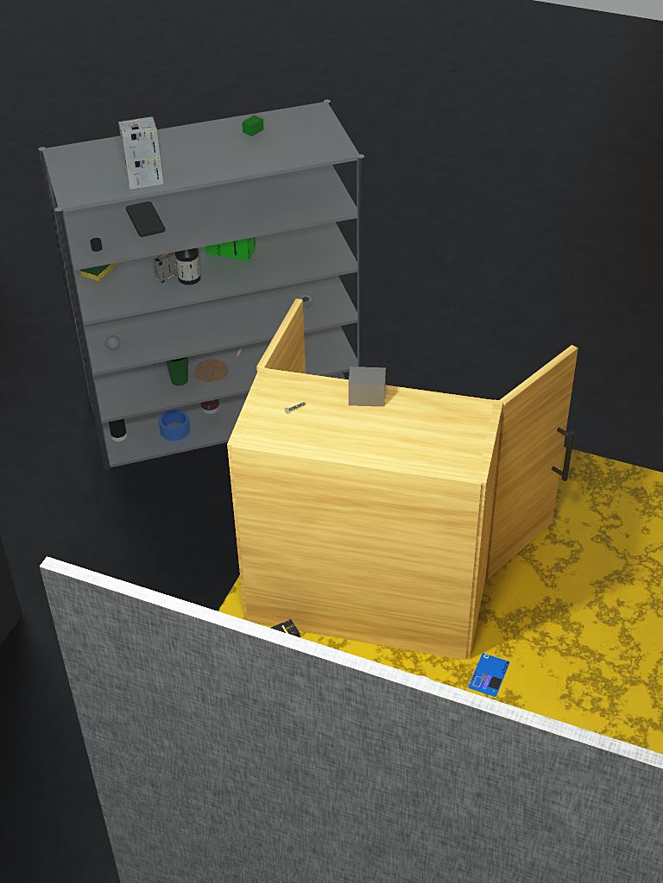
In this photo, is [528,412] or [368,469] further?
[528,412]

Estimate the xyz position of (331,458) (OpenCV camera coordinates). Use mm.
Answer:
(1, 28, 2178)

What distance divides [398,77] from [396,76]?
0.036 feet

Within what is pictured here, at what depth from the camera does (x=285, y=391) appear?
90.67 inches

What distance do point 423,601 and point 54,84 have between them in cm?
417.8

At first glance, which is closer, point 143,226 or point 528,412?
point 528,412

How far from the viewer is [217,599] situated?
3664mm

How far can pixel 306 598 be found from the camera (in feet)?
7.984

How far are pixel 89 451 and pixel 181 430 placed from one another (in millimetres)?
297

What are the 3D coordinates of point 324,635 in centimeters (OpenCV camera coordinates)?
(-1.4, 36.9, 249.6)

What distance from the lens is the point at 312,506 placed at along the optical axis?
225.8 cm

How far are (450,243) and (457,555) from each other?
2.806 meters

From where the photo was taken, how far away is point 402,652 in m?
2.466

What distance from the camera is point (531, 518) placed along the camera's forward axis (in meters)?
2.603

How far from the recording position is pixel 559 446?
253.2cm

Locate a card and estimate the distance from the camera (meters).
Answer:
[489, 674], 2.424 meters

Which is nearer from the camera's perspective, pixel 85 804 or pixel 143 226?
pixel 85 804

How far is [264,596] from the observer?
245.7 centimetres
